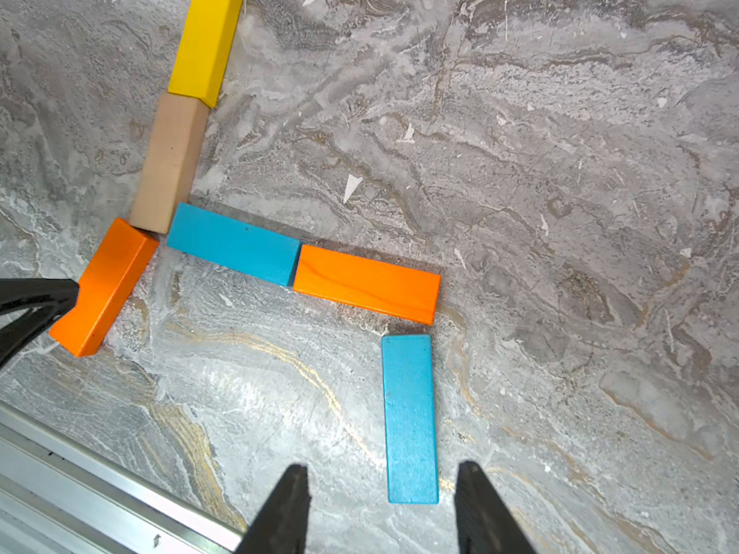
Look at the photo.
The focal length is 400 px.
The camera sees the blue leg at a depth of 23.8 cm.
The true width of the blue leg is 3.0 cm.
